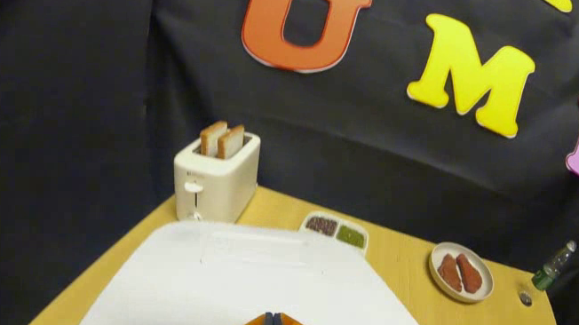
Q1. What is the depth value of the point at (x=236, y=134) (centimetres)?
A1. 55.6 centimeters.

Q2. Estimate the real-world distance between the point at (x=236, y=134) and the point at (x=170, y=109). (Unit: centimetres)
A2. 31.9 centimeters.

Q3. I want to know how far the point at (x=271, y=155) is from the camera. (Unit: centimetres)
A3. 74.8 centimeters.

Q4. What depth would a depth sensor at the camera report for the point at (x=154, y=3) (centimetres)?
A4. 59.3 centimeters.

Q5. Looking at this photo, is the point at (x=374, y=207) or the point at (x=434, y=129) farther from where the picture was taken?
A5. The point at (x=374, y=207).

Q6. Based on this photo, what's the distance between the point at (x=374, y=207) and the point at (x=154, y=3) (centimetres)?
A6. 88.6 centimeters.

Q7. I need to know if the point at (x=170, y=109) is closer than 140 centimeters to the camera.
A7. Yes.

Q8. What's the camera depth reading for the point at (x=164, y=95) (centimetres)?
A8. 72.7 centimeters.

